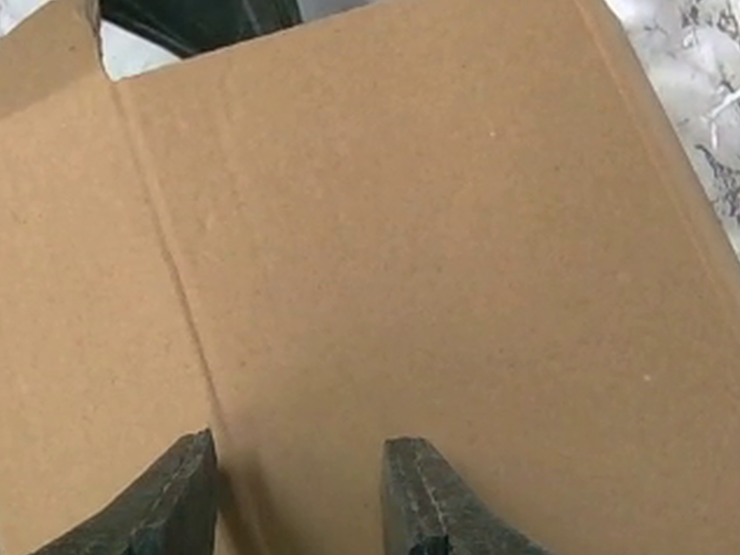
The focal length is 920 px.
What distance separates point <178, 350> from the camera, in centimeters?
16cm.
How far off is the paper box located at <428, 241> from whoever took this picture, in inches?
7in.
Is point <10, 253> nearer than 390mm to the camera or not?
Yes.
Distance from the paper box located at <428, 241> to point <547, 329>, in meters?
0.03m.
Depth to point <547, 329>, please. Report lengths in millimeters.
161mm.
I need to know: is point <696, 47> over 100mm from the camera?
Yes.
